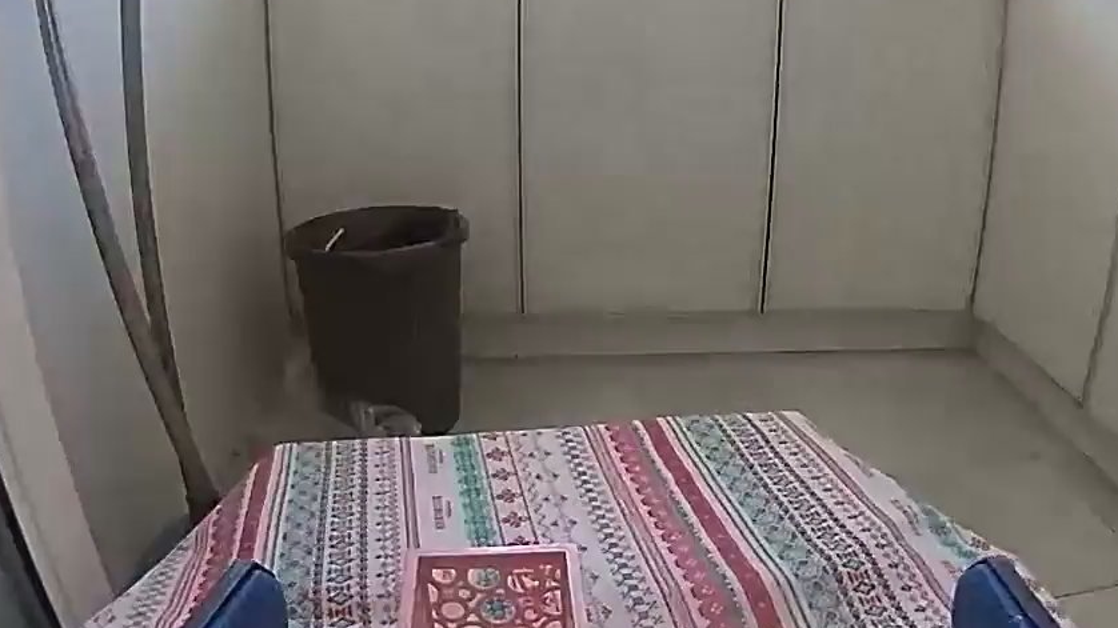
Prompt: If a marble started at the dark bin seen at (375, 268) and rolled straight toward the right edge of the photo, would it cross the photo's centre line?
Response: Yes

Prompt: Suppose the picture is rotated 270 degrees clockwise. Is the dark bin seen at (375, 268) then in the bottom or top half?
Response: Bottom

